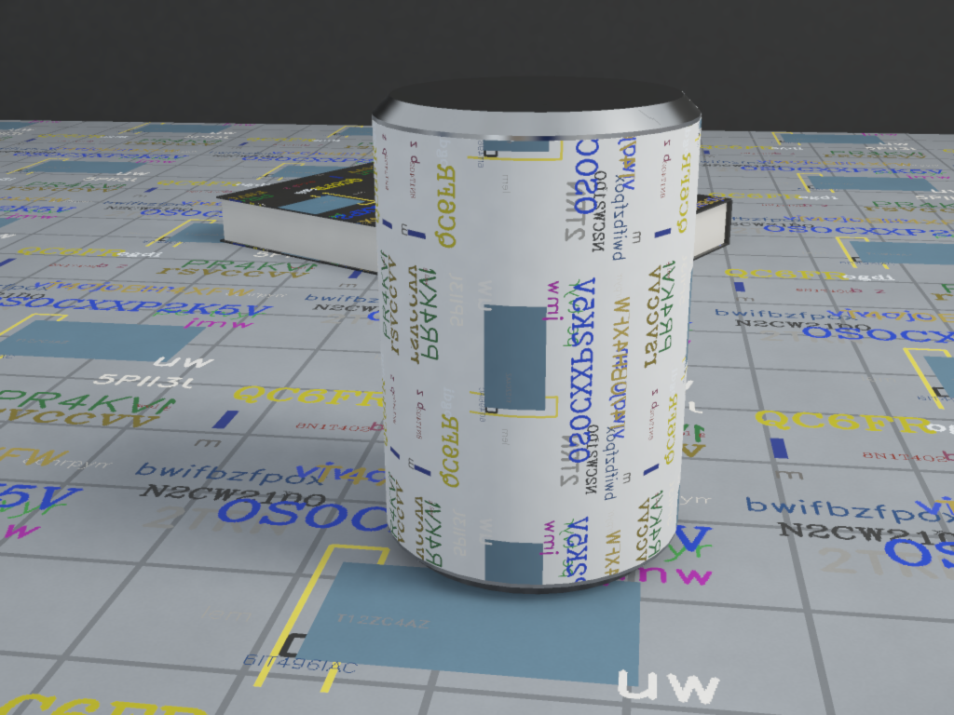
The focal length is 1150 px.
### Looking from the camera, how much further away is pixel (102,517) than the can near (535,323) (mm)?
Around 64 millimeters

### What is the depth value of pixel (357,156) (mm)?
Around 811 millimeters

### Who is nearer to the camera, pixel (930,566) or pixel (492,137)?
Pixel (492,137)

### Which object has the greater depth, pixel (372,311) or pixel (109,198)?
Pixel (109,198)

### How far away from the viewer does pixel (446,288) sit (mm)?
Around 243 millimeters

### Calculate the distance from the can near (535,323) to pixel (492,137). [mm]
Around 39 millimeters

